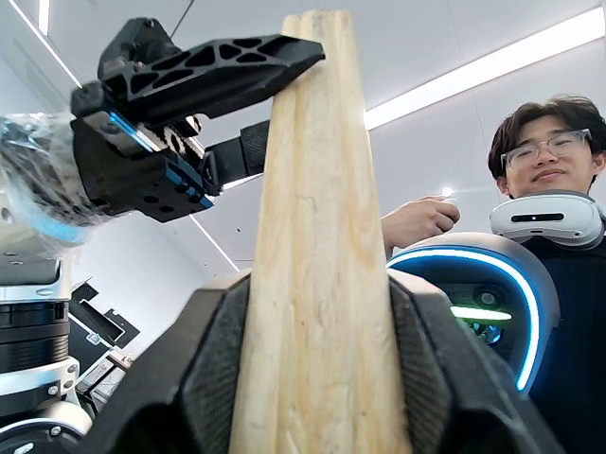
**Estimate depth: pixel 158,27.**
167 mm

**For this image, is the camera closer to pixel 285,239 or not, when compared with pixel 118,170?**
yes

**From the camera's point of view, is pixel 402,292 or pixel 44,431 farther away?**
pixel 44,431

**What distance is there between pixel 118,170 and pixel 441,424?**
167 mm

